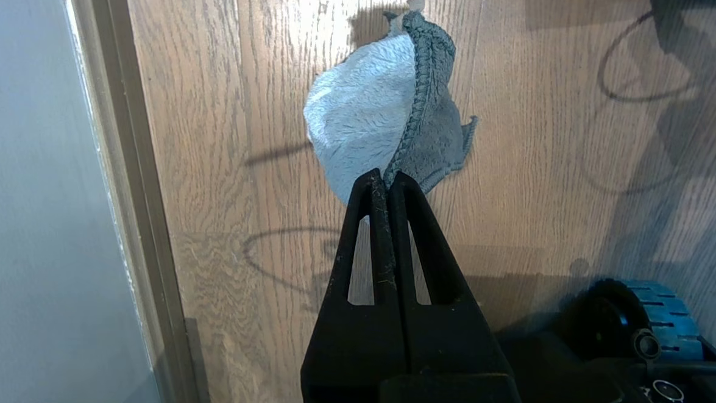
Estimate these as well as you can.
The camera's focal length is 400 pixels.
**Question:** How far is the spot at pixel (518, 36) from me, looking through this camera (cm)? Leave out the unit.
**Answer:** 43.4

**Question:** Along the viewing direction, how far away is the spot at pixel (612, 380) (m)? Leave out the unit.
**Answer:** 0.358

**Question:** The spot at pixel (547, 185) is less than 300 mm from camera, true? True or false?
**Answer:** False.

